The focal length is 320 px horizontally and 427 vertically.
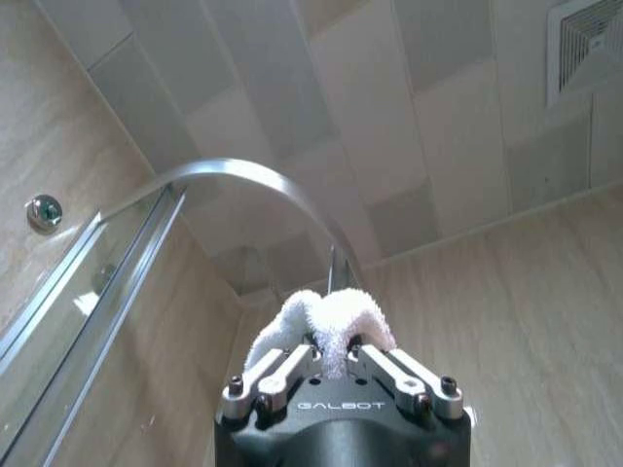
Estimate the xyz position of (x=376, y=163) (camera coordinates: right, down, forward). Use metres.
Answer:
(0.269, -0.239, 1.367)

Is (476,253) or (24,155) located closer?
(24,155)

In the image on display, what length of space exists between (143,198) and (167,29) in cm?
49.1

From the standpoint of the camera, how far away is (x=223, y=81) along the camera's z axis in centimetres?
126.8

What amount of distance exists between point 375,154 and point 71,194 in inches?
46.67

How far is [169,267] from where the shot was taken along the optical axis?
1.49 m

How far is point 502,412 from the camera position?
3.442 ft

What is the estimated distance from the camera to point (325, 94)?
49.14 inches

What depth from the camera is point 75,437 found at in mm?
967

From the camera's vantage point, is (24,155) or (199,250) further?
(199,250)

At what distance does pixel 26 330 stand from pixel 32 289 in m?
0.11

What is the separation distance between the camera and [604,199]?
1298mm

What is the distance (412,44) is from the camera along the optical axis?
113.2cm

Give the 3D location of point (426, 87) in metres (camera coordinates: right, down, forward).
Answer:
(0.427, -0.427, 1.196)

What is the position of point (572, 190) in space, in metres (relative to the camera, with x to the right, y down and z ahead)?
(1.102, -0.151, 1.340)

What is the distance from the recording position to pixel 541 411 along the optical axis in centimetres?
100.2

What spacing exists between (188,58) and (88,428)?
105.4 centimetres

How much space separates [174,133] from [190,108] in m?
0.13

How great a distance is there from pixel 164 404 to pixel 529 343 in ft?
4.64

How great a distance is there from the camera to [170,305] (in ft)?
4.74
